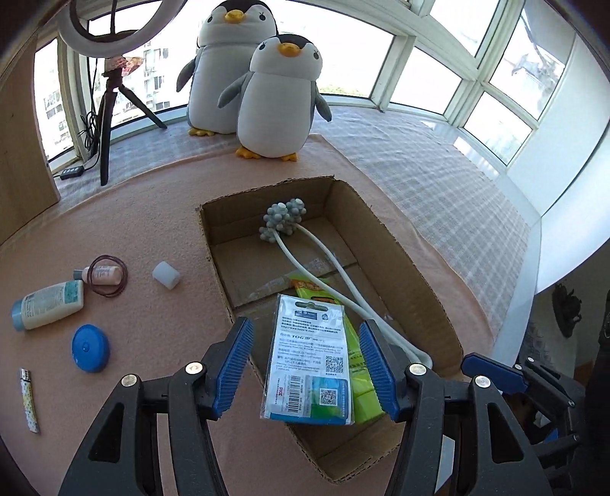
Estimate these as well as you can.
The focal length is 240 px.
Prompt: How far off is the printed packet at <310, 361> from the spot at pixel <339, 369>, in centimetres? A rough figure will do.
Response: Somewhere around 2 cm.

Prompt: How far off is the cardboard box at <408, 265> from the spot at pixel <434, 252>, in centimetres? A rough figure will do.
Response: Somewhere around 15 cm.

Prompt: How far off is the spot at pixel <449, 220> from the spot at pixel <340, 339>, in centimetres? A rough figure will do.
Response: Somewhere around 38 cm.

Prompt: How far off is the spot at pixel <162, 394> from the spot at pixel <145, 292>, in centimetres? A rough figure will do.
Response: Somewhere around 19 cm.

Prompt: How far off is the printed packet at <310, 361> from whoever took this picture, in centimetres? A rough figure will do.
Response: I'd estimate 15 cm.

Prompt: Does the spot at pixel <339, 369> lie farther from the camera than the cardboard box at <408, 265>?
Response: No

